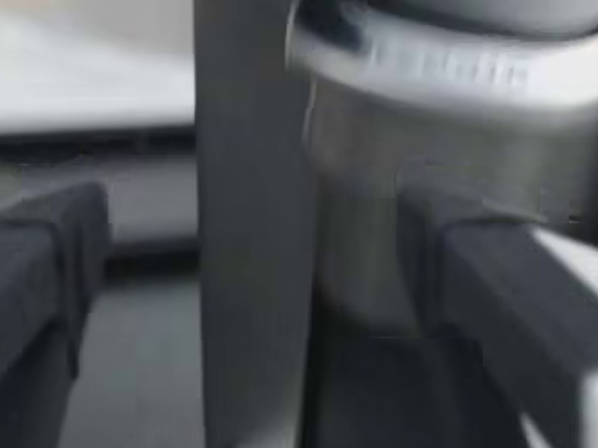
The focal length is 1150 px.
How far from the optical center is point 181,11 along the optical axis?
0.97 meters

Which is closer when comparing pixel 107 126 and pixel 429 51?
pixel 429 51

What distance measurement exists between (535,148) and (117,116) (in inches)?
23.59

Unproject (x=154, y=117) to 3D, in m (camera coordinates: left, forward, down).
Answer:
(0.111, 0.874, -0.081)

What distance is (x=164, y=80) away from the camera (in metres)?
0.96

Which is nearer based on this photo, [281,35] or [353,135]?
[353,135]

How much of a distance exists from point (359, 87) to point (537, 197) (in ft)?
0.19

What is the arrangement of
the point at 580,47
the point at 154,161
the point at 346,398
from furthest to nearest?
the point at 154,161
the point at 346,398
the point at 580,47

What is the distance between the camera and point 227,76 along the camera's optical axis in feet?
1.39

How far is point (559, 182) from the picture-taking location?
31.8cm

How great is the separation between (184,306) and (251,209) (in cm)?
25.1

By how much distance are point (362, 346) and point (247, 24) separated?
146mm

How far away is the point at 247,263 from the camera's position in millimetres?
464

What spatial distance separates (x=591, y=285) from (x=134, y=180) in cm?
73.7

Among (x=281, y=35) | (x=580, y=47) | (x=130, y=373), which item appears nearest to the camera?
(x=580, y=47)

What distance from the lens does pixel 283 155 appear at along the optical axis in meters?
0.43

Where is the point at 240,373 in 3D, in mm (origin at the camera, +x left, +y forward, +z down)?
(26, 501, 65)

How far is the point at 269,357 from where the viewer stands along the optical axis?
19.20 inches

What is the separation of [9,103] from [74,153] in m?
0.10

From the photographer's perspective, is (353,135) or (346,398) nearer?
(353,135)

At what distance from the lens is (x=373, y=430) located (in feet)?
1.64

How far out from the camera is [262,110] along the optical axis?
425 millimetres

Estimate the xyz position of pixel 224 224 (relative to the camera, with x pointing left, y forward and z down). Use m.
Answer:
(0.030, 0.458, 0.000)
